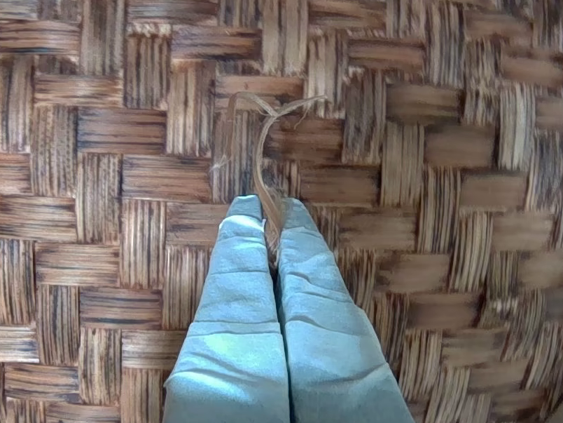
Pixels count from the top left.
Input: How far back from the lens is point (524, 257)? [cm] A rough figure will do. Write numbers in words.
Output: seventeen centimetres
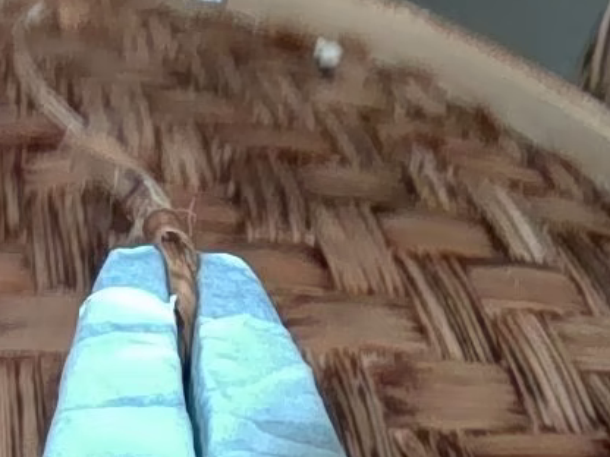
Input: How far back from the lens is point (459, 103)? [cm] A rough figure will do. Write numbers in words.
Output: twenty-two centimetres
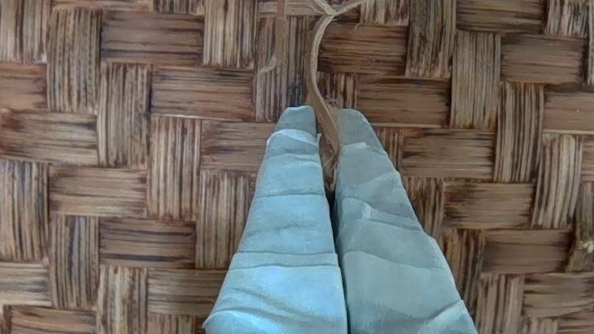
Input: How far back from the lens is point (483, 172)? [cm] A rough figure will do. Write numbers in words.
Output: sixteen centimetres
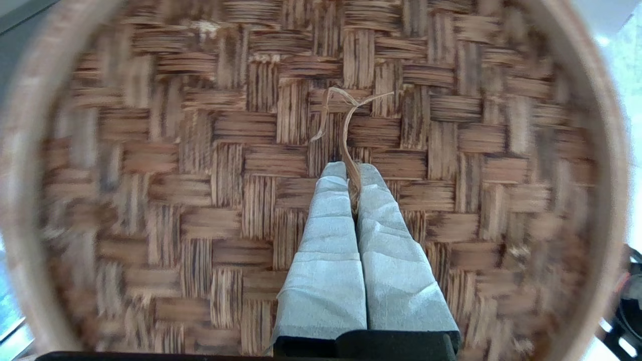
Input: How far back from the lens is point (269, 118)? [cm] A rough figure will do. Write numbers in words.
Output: sixteen centimetres
